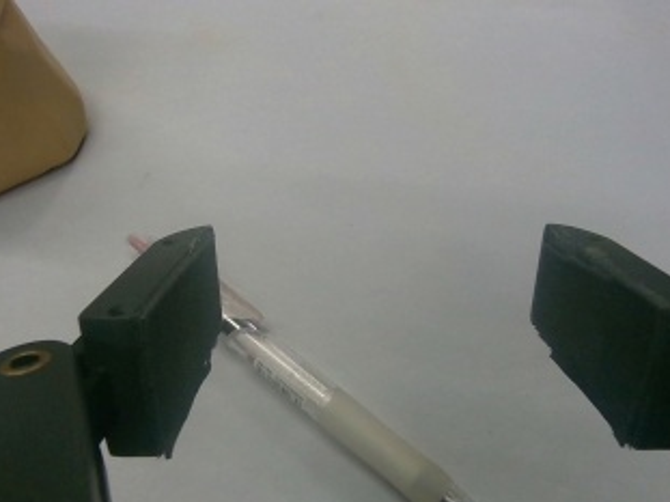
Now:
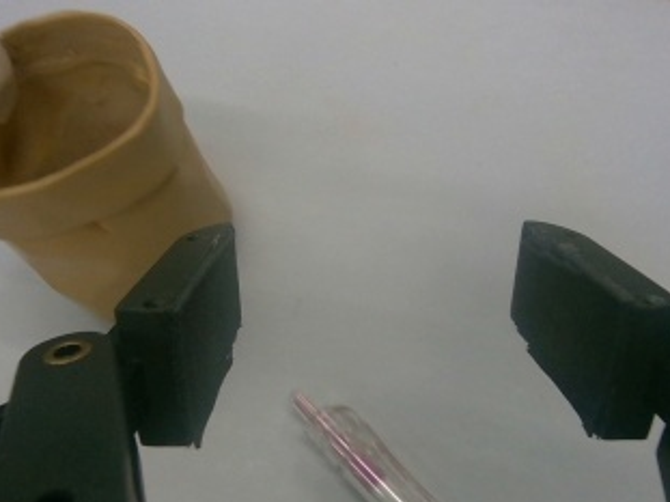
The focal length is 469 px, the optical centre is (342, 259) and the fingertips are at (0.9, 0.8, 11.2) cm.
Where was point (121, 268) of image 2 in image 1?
out of view
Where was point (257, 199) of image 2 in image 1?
[114, 99]
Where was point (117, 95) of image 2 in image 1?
out of view
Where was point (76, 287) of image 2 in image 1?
out of view
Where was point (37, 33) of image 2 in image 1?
out of view
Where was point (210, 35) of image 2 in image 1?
out of view
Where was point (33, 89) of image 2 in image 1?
out of view
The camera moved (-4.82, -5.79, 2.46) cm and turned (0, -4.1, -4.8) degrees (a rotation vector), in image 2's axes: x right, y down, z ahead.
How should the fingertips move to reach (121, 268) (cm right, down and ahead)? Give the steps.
Same point in image 1: out of view, so can't triangulate
Depth ≈ 14.4 cm
Right of the camera = (x - centre x) · depth / focal length = (121 - 342) · 14.4 / 469 = -6.8 cm
Down from the camera = (y - centre y) · depth / focal length = (268 - 259) · 14.4 / 469 = 0.3 cm
From the fingertips = (right, down, depth) - fingertips = (-6.8, 0.3, 14.4) - (0.9, 0.8, 11.2) = (-7.7, -0.5, 3.2) cm
Between the fingers? no
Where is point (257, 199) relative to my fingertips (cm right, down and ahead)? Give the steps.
Same point in image 1: (114, 99)
Lens distortion: small
Without the rotation = (114, 99) rotated by (0, 4.1, 4.8) degrees = (168, 87)
Parallax in y = 87 - 199 = -112 px
Pixels from centre = 87 - 259 = -172 px
Depth = (focal length · move down - pixels from centre · move ahead) / parallax = (469 · (-5.79) - (-172) · 2.46) / (-112) = (-2715.51 - (-423.12)) / (-112) = -2292.39 / (-112) = 20.5 cm
Right of the camera = (x - centre x) · depth / focal length = (257 - 342) · 20.5 / 469 = -3.7 cm
Down from the camera = (y - centre y) · depth / focal length = (199 - 259) · 20.5 / 469 = -2.6 cm
From the fingertips = (right, down, depth) - fingertips = (-3.7, -2.6, 20.5) - (0.9, 0.8, 11.2) = (-4.6, -3.4, 9.3) cm
Between the fingers? no
